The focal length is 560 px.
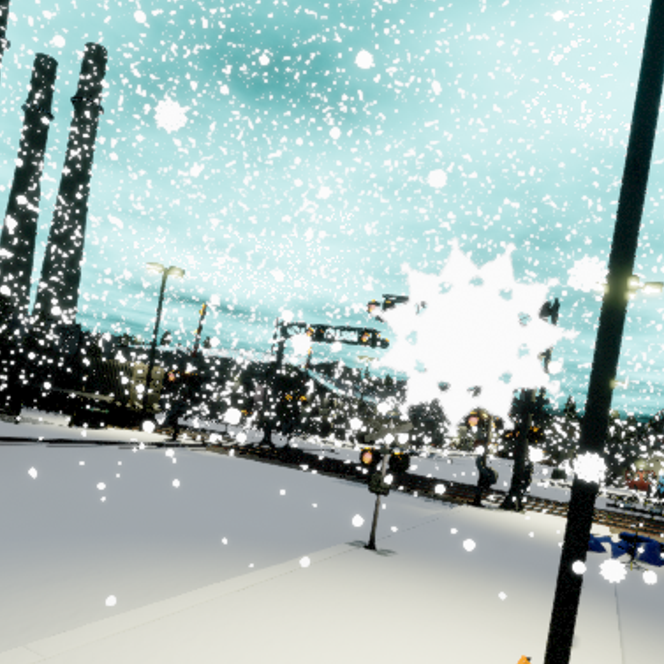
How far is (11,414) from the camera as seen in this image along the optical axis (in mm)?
30889

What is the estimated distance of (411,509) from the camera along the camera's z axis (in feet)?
66.4

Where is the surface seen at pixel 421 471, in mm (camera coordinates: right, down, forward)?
(6728, 10706, 41269)

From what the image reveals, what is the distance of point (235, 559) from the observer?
10.1 meters

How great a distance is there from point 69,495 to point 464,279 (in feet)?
49.6

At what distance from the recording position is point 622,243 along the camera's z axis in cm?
460

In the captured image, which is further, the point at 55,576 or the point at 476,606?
the point at 476,606

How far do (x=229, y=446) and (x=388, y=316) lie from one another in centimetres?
3216

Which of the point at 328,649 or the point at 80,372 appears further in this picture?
the point at 80,372

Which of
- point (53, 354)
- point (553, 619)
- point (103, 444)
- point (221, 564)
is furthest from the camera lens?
point (53, 354)

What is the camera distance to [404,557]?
444 inches

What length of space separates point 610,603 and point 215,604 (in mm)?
7774

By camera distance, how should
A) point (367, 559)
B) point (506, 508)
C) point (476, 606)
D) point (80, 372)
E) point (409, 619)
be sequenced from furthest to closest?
1. point (80, 372)
2. point (506, 508)
3. point (367, 559)
4. point (476, 606)
5. point (409, 619)

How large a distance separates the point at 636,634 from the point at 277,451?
90.4 feet

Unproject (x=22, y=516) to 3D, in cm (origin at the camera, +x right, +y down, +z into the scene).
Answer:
(-619, 374, 1072)

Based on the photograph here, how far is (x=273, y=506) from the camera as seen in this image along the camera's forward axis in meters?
16.4

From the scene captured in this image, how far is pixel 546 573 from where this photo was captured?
1191cm

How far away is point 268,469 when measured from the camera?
85.9ft

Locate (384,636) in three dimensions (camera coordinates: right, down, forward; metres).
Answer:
(0.68, 3.92, 6.70)

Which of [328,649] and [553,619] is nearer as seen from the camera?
[553,619]

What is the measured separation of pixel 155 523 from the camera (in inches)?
468

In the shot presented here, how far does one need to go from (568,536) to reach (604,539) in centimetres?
1678

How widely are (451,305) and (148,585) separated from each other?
894 centimetres
